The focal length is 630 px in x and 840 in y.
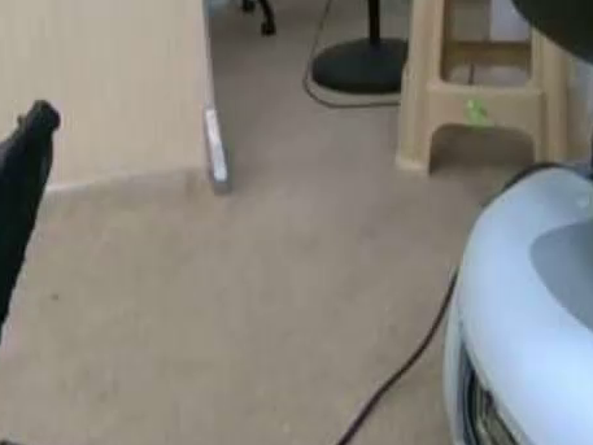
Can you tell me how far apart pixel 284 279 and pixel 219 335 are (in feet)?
0.51

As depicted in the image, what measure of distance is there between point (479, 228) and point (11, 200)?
0.66 m

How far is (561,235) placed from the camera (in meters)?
0.63

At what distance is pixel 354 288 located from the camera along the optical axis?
104.2 cm

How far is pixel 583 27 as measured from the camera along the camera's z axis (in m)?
0.44

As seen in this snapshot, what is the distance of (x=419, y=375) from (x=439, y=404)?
4.8cm

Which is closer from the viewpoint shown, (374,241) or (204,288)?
(204,288)

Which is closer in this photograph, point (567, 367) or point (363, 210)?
point (567, 367)

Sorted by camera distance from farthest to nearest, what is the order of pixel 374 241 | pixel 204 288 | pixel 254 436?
pixel 374 241 → pixel 204 288 → pixel 254 436

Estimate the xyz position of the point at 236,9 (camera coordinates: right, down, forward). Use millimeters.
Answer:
(-262, -707, 2752)

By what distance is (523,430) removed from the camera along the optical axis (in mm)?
535

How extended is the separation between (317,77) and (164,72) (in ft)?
2.03

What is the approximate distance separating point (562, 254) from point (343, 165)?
83.9 centimetres

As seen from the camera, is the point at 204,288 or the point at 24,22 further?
the point at 24,22

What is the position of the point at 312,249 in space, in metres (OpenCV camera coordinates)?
(0.028, 0.035, 1.145)

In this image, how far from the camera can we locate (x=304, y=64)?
2044 mm

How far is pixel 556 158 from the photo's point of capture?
1.28m

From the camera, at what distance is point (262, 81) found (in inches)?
76.49

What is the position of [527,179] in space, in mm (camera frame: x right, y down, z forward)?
(276, -39, 764)

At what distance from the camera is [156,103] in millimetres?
1375

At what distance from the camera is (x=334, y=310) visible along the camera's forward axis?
100.0 centimetres

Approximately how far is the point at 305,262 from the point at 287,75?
954 millimetres

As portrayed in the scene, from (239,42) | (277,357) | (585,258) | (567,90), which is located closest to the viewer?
(585,258)
